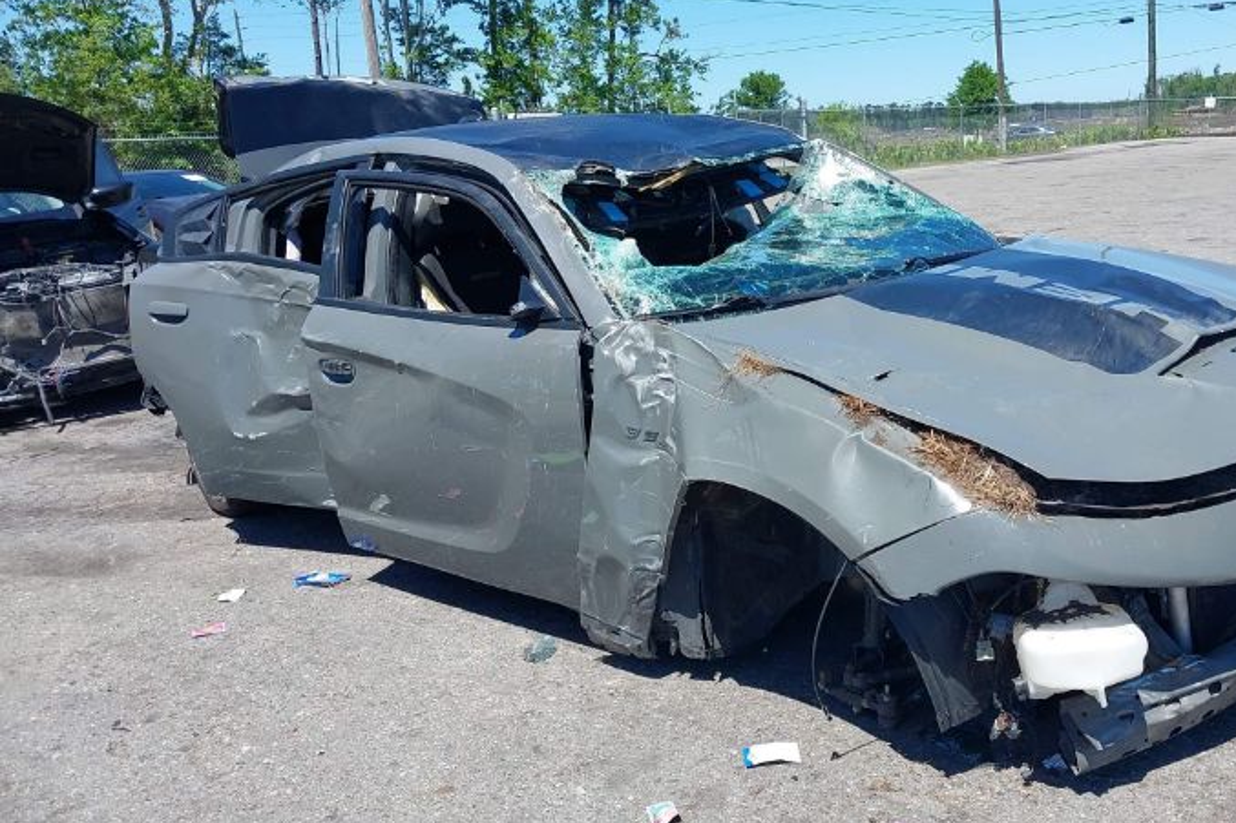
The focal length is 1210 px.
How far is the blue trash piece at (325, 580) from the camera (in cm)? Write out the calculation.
Edge pixels: (293, 579), (349, 579)
Physical span ≈ 22.6 cm
Span in pixels = 349 - 293 = 56 px
Depth = focal length · physical span / span in pixels = 1210 · 22.6 / 56 = 488.3 cm
